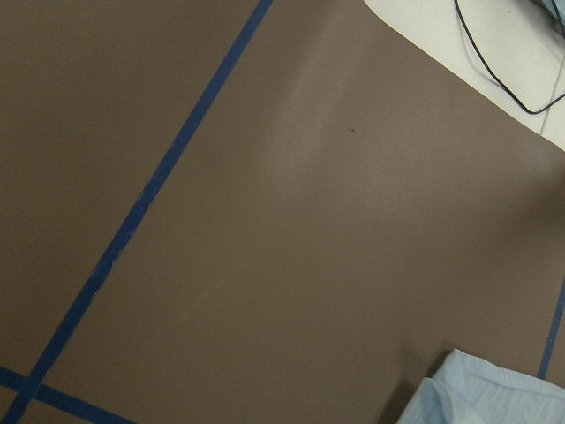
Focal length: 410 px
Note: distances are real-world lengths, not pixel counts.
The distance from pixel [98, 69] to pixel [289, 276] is 21.1 cm.
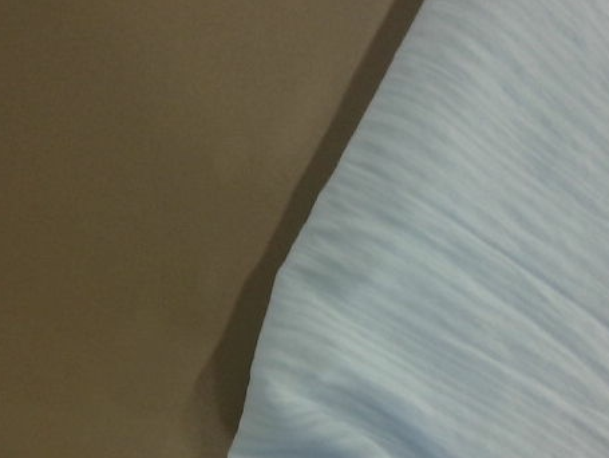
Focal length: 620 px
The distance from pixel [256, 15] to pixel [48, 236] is 8.4 cm.
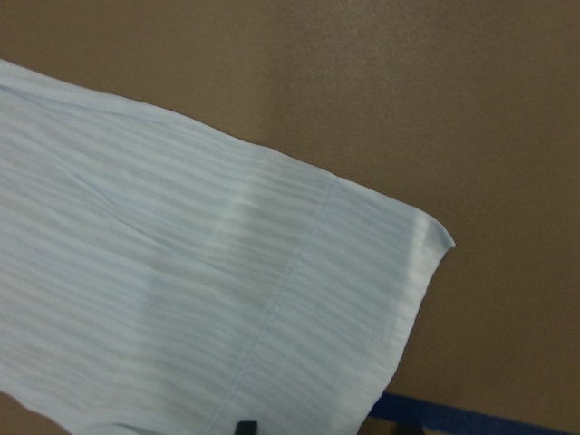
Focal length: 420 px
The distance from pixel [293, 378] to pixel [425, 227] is 7.3 cm.
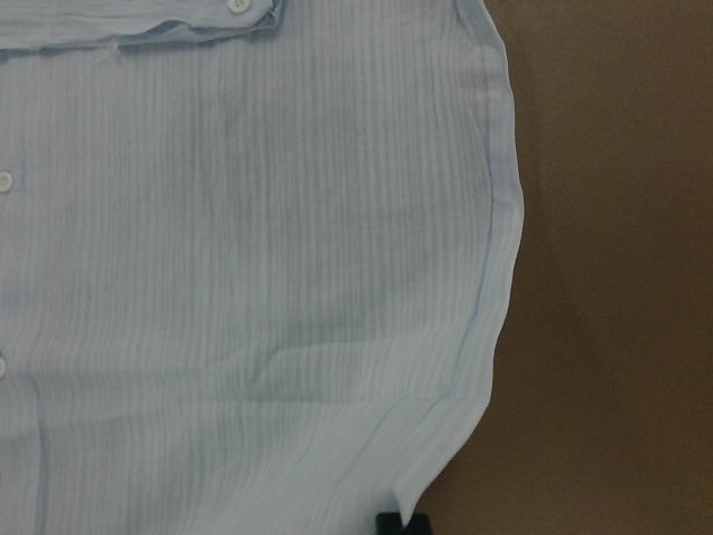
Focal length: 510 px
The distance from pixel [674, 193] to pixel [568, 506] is 16.1 cm.
